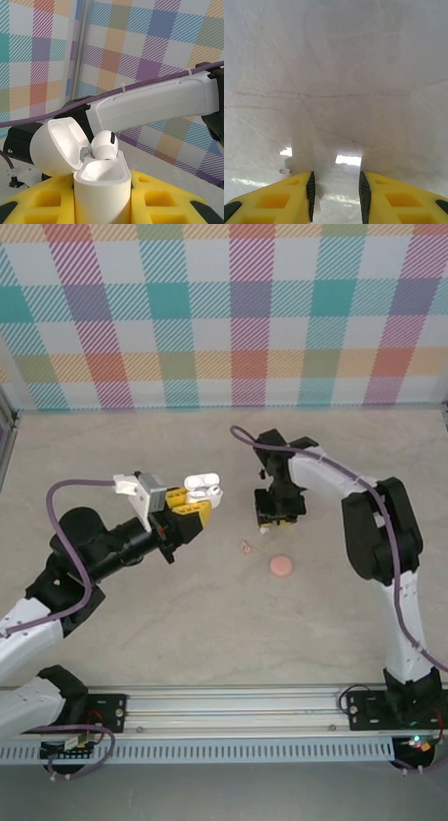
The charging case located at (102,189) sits 6cm from the camera.
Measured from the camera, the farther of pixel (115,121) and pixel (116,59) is pixel (116,59).
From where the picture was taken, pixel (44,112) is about 81cm away.
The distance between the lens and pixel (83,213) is 7cm.
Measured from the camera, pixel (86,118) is 26cm away.
